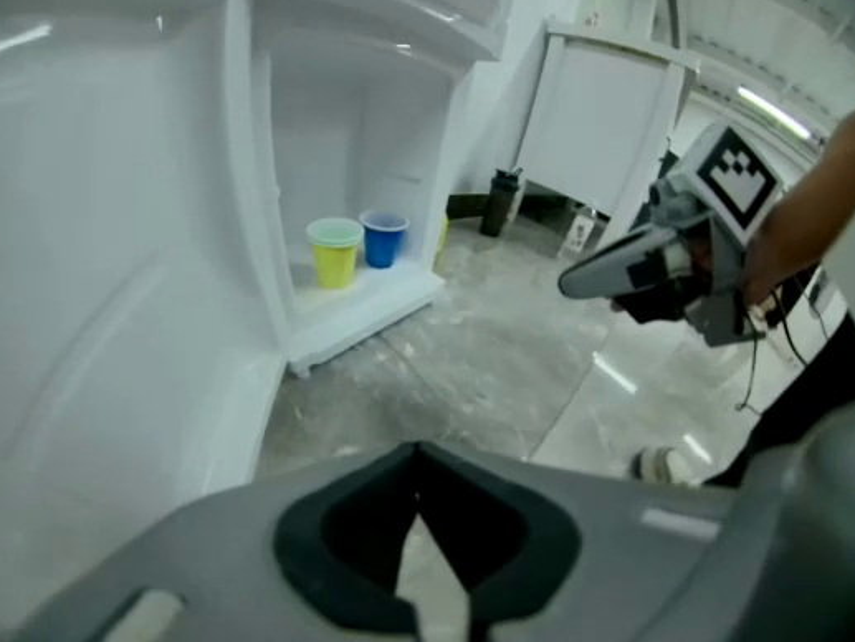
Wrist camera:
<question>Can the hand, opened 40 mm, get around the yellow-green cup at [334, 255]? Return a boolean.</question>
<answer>False</answer>
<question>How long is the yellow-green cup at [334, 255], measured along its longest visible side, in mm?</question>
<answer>Roughly 102 mm.</answer>
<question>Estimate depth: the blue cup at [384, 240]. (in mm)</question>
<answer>Roughly 367 mm.</answer>
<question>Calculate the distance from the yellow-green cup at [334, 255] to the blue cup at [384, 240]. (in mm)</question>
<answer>Roughly 90 mm.</answer>
